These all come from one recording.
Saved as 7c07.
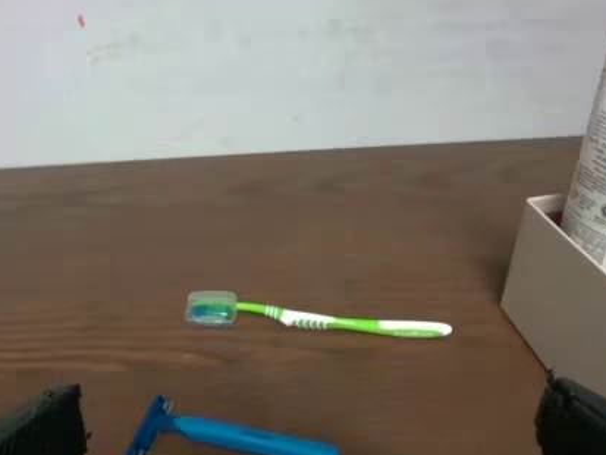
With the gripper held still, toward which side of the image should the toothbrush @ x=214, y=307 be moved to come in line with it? right
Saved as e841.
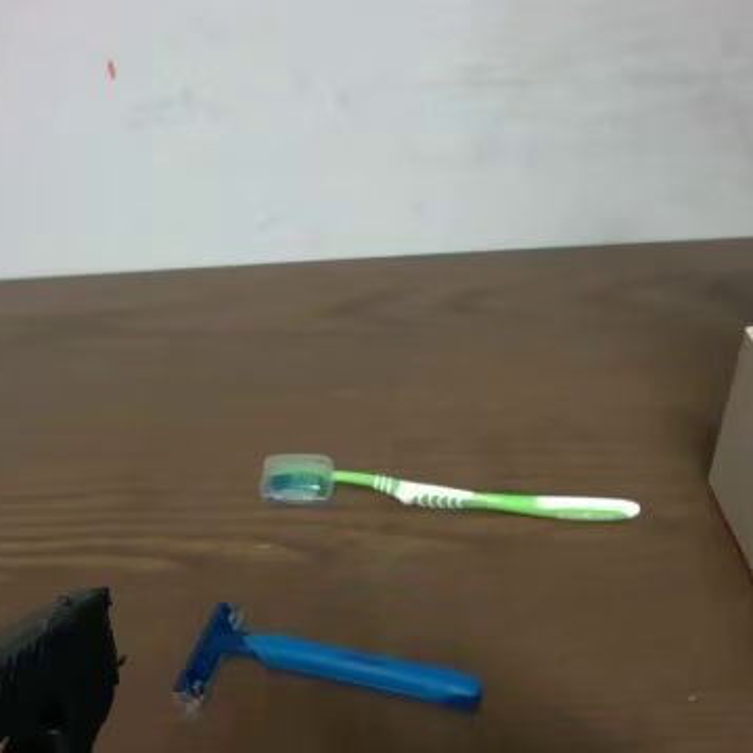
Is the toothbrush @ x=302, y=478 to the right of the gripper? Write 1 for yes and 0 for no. 0
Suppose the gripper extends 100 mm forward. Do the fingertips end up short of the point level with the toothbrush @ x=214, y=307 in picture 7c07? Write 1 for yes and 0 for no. 1
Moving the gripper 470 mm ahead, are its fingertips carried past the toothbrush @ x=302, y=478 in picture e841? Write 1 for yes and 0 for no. 1
